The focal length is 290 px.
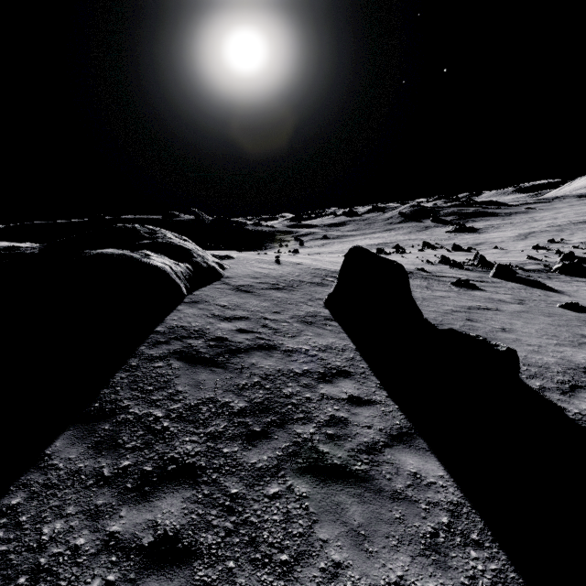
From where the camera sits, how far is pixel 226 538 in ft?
12.2

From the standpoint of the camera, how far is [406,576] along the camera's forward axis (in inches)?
134

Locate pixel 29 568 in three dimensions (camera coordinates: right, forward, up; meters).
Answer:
(-3.01, 3.35, -3.15)

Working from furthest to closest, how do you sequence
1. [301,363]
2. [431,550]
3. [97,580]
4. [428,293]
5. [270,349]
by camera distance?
1. [428,293]
2. [270,349]
3. [301,363]
4. [431,550]
5. [97,580]

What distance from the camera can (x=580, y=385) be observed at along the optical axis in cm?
746

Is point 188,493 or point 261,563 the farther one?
point 188,493

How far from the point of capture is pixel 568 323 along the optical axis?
12.4 metres

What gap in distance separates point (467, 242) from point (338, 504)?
228 ft

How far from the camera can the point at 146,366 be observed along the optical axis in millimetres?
6969

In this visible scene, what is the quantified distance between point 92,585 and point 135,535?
0.54 m

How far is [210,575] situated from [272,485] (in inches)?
50.4

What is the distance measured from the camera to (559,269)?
2716cm

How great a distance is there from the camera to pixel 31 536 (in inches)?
143

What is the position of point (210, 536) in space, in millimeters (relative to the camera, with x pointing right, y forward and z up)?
(-1058, 3742, -3105)

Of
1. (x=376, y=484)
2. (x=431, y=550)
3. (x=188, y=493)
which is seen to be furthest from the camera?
(x=376, y=484)

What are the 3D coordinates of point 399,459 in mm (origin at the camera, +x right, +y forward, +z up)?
(1803, 4953, -2809)

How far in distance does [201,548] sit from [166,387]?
3.35m

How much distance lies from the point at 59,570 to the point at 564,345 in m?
13.7

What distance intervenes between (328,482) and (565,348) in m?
10.0

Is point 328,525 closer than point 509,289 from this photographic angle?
Yes

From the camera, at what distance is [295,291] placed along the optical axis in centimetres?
1369

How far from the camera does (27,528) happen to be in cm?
371
